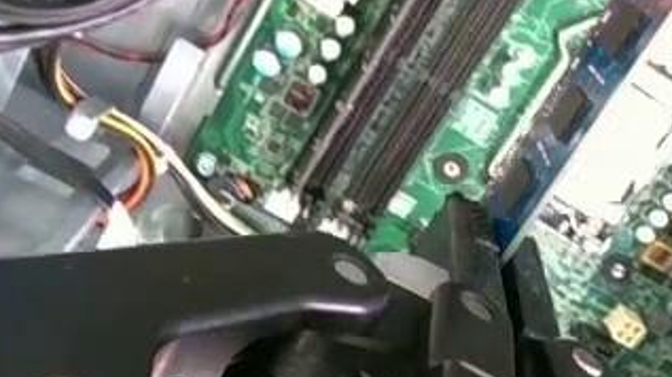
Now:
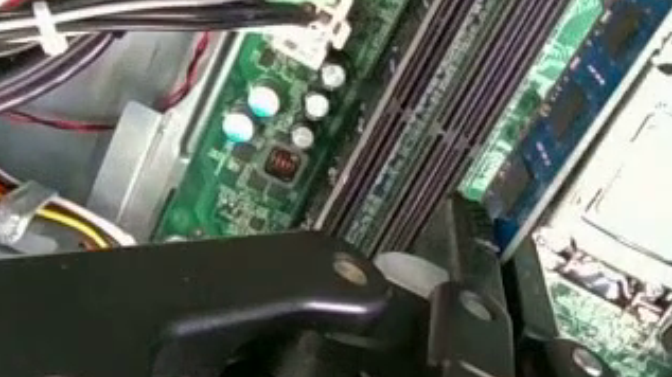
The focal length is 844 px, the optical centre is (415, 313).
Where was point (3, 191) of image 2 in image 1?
[75, 100]
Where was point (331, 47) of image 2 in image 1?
[346, 2]
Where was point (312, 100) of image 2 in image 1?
[327, 45]
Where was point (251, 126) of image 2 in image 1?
[276, 63]
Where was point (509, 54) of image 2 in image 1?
[484, 18]
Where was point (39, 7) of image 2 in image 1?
out of view
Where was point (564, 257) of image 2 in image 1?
hidden
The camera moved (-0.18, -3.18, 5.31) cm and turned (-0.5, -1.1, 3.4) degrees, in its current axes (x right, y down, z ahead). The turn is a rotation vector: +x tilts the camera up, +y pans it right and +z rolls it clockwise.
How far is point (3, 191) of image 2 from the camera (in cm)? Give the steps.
Match in image 1: (75, 100)
Lens distortion: small
With the camera's turn undone = (75, 100) rotated by (0.5, 1.1, -3.4) degrees = (81, 114)
Parallax in x = 81 − 3 = 78 px
Pixels from centre = 81 − 415 = -334 px
Depth = (focal length × move right − pixels from centre × move ahead) ÷ parallax = (844 × (-0.18) − (-334) × 5.31) ÷ 78 = (-151.92 − (-1773.54)) ÷ 78 = 1621.62 ÷ 78 = 20.8 cm
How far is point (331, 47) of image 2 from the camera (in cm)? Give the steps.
Match in image 1: (346, 2)
Lens distortion: small
With the camera's turn undone = (346, 2) rotated by (0.5, 1.1, -3.4) degrees = (344, -2)
Parallax in y = -2 − 47 = -49 px
Pixels from centre = -2 − 313 = -315 px
Depth = (focal length × move down − pixels from centre × move ahead) ÷ parallax = (844 × (-3.18) − (-315) × 5.31) ÷ (-49) = (-2683.92 − (-1672.65)) ÷ (-49) = -1011.27 ÷ (-49) = 20.6 cm
